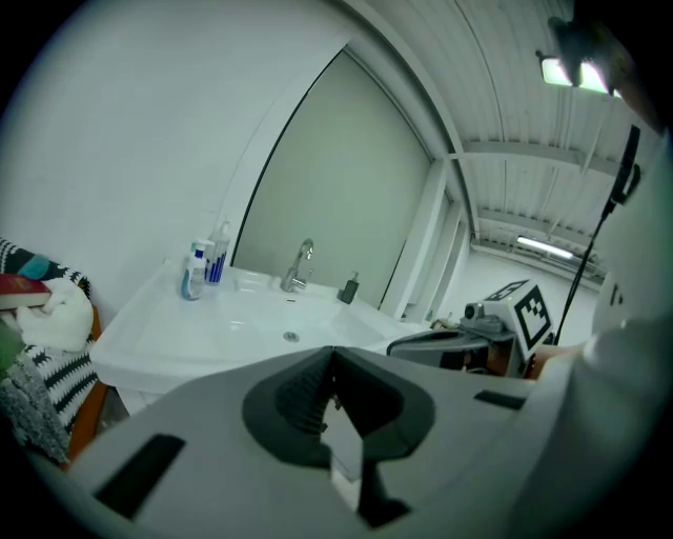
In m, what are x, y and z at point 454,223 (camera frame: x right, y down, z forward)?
(1.922, -0.722, 2.144)

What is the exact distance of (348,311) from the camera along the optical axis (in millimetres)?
796

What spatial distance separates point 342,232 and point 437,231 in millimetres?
1886

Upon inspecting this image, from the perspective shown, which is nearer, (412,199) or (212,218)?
(212,218)

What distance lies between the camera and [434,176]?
5.049 feet

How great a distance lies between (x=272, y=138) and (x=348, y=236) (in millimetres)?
793

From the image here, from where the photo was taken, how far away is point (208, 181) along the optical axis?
444 mm

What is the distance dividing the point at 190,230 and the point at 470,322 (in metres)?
0.782

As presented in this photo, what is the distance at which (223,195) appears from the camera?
1.614 feet

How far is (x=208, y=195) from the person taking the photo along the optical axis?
45.9cm

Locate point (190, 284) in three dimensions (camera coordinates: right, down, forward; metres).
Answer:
(-0.377, 0.043, 0.328)

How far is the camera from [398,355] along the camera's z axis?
14.5 centimetres

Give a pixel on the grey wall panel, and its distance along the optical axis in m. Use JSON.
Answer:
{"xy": [337, 200], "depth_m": 1.008}

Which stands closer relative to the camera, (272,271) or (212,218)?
(212,218)

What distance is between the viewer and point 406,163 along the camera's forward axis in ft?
4.301

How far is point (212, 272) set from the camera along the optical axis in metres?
0.464

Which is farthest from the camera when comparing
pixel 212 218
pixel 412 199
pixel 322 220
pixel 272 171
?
pixel 412 199

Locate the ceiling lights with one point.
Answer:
(557,72)

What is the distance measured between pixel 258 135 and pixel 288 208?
0.411m
